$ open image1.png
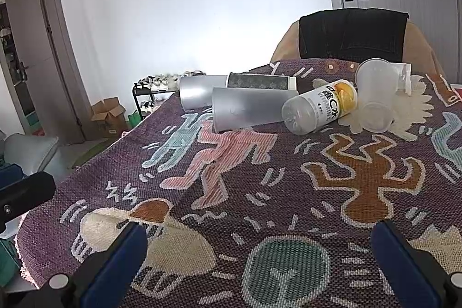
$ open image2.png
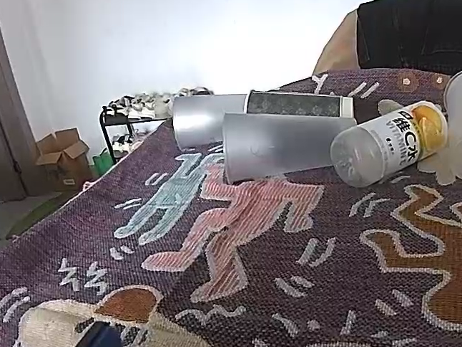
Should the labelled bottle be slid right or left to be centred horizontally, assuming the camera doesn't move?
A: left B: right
A

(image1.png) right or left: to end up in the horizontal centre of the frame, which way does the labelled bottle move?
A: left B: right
A

